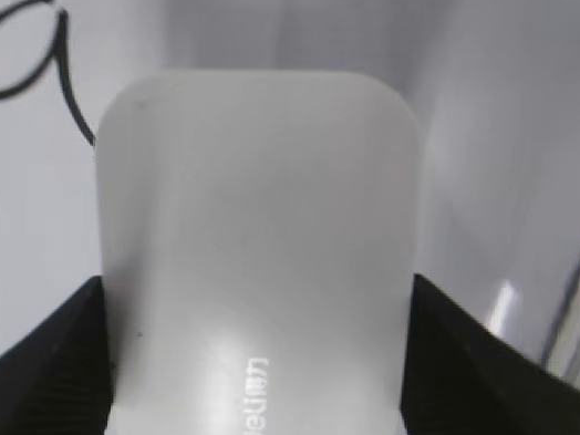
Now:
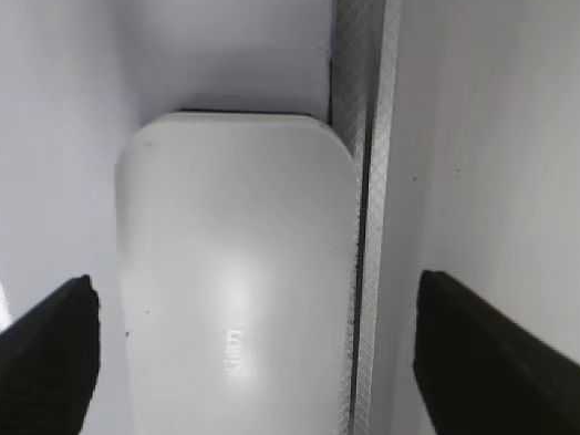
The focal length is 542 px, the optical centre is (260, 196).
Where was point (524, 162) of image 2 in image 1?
out of view
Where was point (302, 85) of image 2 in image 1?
out of view
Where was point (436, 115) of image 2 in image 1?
out of view
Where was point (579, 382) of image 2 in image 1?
on the gripper
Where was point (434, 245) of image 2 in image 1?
out of view
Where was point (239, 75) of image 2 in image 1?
out of view
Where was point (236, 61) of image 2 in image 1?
out of view
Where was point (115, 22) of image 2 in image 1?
out of view
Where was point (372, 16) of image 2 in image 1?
out of view
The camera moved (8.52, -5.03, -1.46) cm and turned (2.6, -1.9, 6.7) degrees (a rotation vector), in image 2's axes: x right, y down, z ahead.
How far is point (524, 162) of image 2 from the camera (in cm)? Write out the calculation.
In image 1: out of view, so can't triangulate
Estimated depth: about 18.2 cm
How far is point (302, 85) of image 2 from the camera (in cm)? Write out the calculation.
In image 1: out of view, so can't triangulate
Estimated depth: about 17.1 cm
